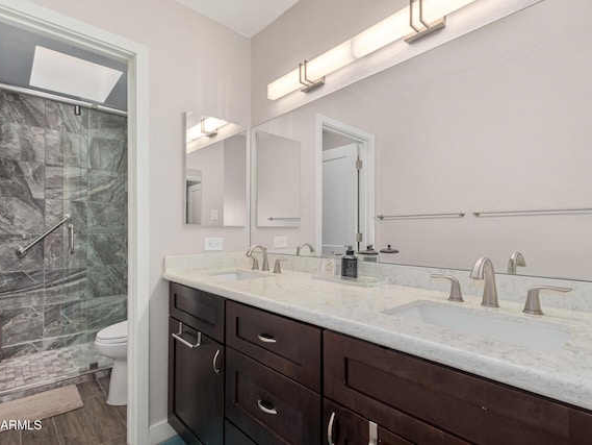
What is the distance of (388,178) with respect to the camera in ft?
4.80

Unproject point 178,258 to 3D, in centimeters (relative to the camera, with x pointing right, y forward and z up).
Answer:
(-67, 185, -21)

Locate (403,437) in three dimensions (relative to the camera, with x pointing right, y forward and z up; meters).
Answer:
(0.24, 0.73, -0.49)

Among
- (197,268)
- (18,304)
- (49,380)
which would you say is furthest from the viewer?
(18,304)

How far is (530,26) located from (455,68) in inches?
9.9

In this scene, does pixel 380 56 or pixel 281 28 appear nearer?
pixel 380 56

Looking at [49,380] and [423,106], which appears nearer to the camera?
[423,106]

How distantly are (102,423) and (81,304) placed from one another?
1.59 metres

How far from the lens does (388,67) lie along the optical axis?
1.48 metres

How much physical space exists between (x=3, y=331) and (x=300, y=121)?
120 inches

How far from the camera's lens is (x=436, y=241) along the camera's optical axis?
1.30 m

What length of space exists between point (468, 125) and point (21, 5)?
1913 millimetres

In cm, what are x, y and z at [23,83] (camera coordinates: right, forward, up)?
(-227, 274, 115)

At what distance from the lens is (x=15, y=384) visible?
7.73 feet

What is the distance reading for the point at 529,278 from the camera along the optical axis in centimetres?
106

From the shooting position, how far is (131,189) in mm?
1751

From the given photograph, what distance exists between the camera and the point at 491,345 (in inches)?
26.3

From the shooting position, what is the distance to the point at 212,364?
55.5 inches

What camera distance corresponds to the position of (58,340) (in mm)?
3018

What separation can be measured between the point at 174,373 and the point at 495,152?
1811mm

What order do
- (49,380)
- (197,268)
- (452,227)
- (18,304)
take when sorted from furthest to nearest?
(18,304) → (49,380) → (197,268) → (452,227)

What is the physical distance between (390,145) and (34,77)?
114 inches
